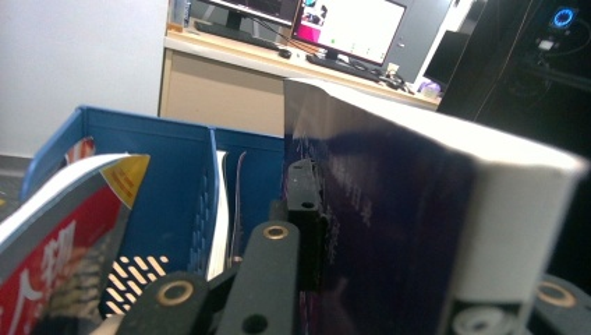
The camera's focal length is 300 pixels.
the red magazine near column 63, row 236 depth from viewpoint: 16 cm
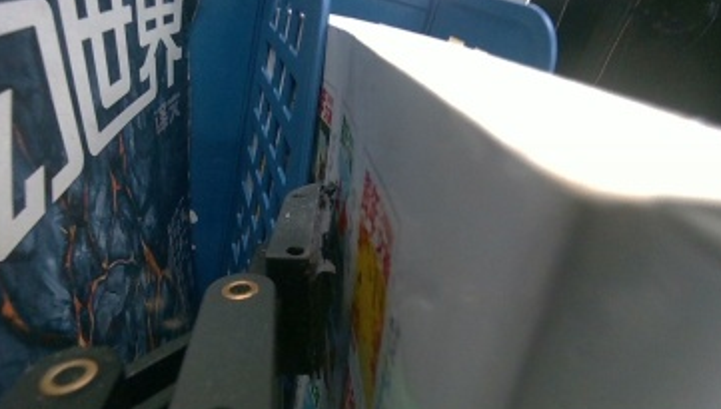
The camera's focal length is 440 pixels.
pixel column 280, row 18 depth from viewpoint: 15 cm
